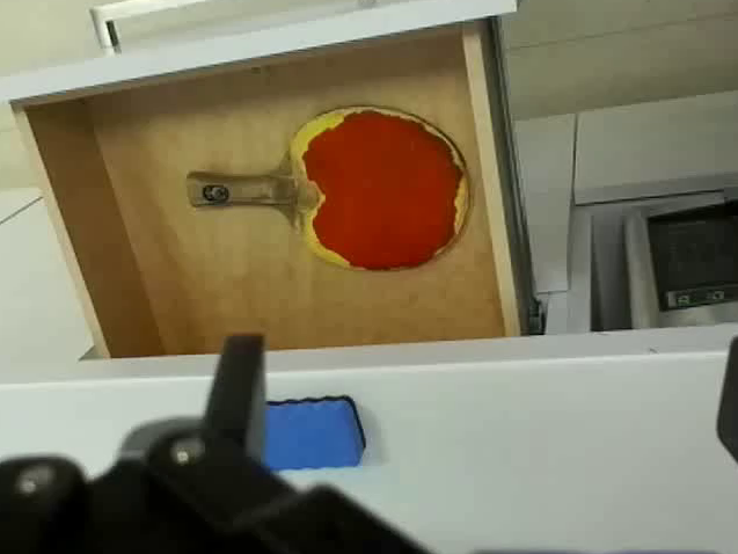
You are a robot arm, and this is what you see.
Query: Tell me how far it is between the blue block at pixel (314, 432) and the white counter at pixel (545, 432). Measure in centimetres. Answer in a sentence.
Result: That's roughly 17.1 cm.
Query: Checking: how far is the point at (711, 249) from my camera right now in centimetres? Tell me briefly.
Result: About 82.2 cm.
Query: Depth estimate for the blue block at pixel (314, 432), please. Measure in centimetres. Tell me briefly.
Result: Close to 64.6 cm.
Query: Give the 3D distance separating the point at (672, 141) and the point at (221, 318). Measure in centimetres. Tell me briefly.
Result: Around 64.5 cm, point to point.
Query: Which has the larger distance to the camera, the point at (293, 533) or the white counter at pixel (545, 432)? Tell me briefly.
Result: Farther: the white counter at pixel (545, 432)
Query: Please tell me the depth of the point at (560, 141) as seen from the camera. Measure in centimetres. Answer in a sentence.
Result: I'd estimate 123.6 cm.
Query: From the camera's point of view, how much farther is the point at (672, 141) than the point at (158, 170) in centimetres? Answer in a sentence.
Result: That's about 34.0 cm.
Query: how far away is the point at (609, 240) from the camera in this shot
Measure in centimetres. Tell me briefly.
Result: Maybe 90.3 cm.
